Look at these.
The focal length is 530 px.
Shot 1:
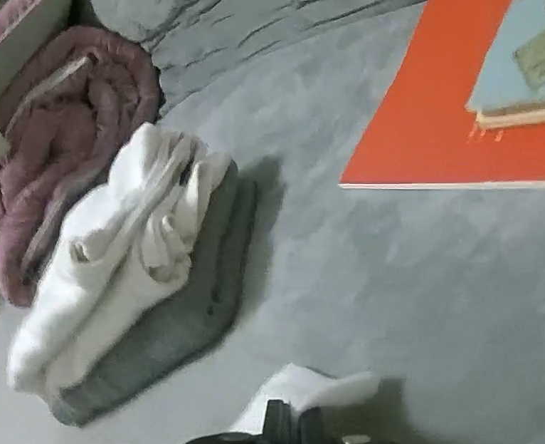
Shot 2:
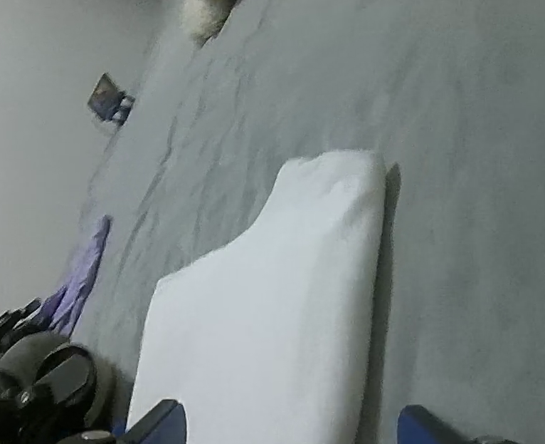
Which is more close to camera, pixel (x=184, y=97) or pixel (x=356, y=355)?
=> pixel (x=356, y=355)
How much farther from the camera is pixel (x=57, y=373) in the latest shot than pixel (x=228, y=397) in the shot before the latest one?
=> 0.15 m
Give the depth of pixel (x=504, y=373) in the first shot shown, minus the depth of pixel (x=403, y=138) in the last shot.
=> -0.07 m
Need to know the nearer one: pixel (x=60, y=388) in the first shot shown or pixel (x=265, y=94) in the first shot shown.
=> pixel (x=60, y=388) in the first shot shown
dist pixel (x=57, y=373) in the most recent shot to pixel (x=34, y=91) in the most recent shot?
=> 1.76 m
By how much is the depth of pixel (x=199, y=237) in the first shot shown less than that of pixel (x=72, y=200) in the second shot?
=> 1.51 m
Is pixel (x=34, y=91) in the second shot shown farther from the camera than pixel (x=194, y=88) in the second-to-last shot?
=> yes
